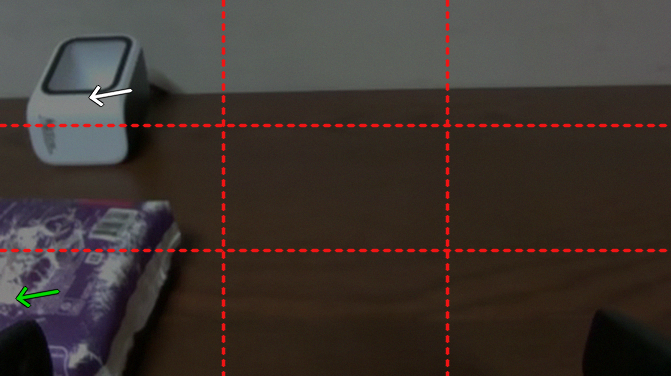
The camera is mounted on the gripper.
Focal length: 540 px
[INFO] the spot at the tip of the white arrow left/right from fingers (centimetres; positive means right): -18.8
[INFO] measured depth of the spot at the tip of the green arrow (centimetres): 25.8
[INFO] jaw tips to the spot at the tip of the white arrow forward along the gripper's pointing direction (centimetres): 36.9
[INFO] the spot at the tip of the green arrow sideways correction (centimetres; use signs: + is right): -14.2
